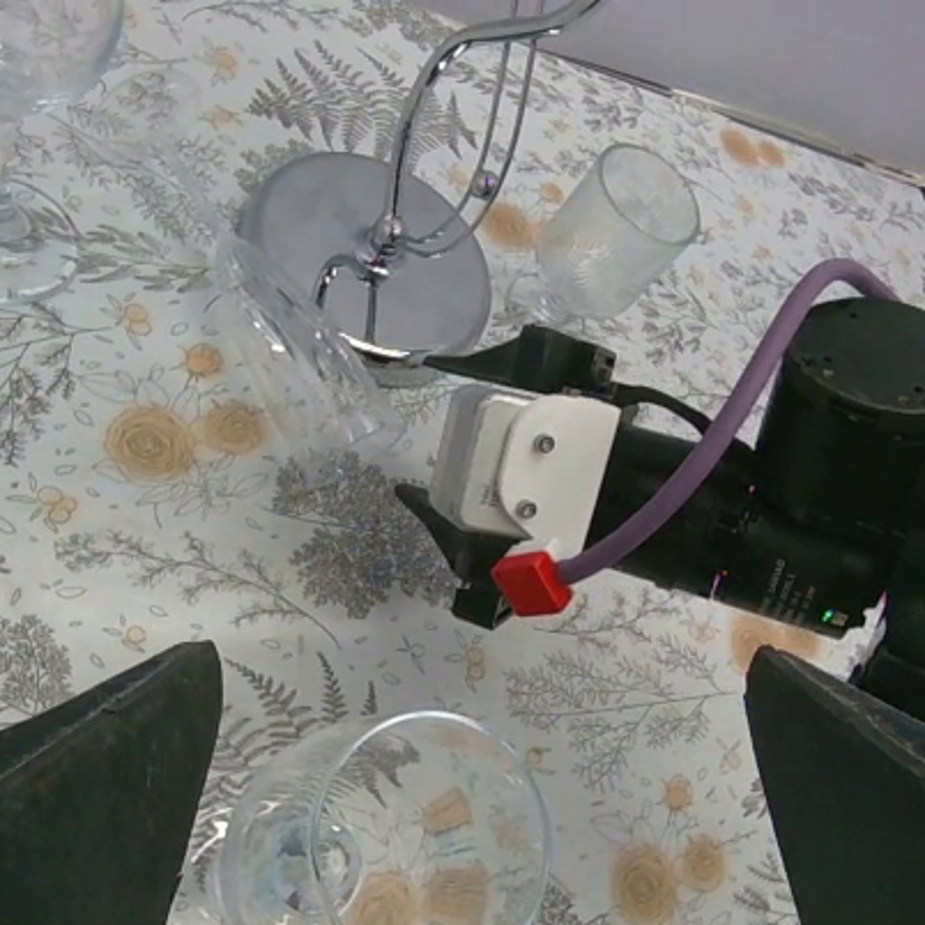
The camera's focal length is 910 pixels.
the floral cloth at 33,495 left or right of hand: Left
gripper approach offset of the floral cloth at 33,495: 18.6 centimetres
